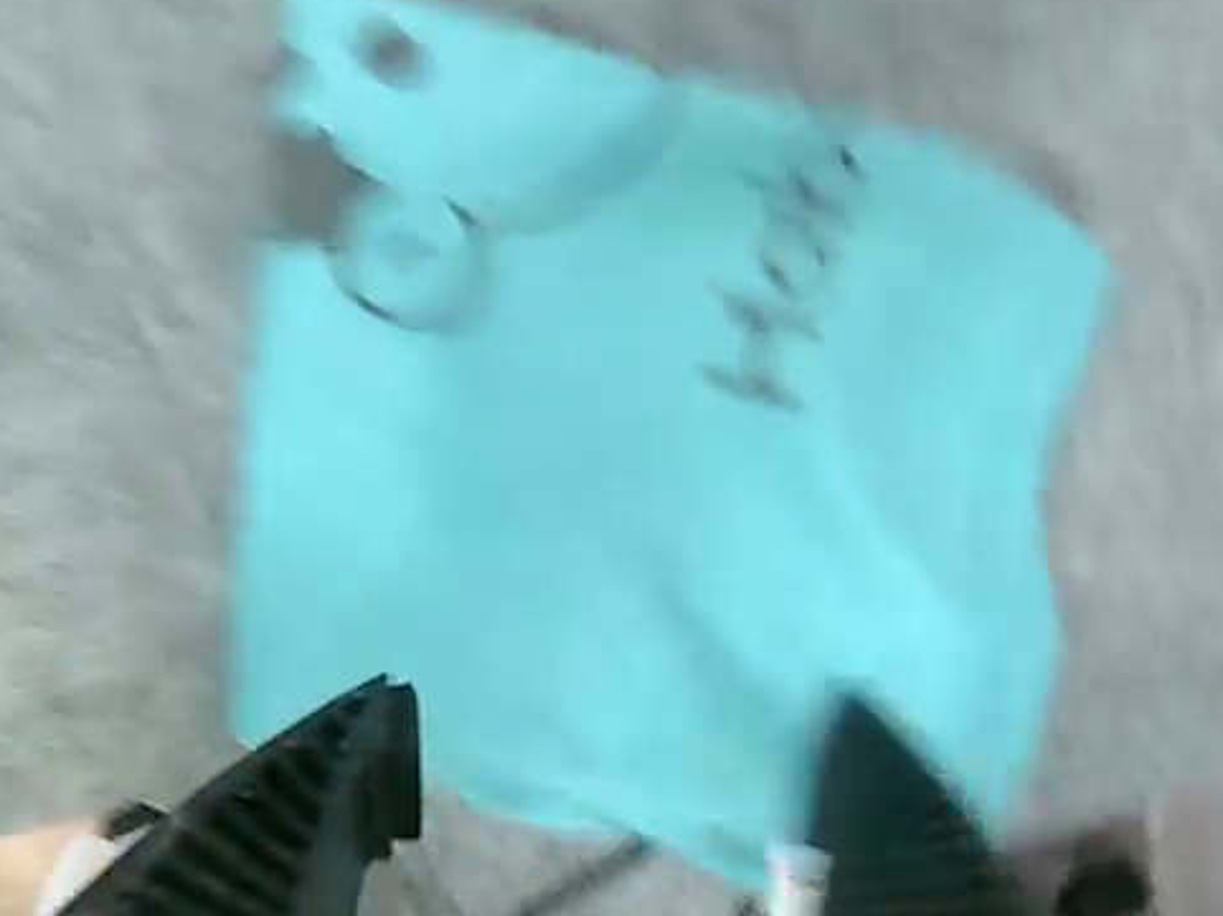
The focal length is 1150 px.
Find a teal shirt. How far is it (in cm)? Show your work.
Position in the image: (648, 470)
Edge pixels: (254, 348), (1045, 569)
Span in the image = √((1045 - 254)² + (569 - 348)²) = 821 px
Actual span ≈ 17.6 cm
Distance from the camera = focal length × actual span / span in the image = 1150 × 17.6 / 821 = 24.7 cm
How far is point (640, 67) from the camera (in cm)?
22.2
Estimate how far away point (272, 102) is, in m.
0.216
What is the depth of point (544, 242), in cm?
22.7
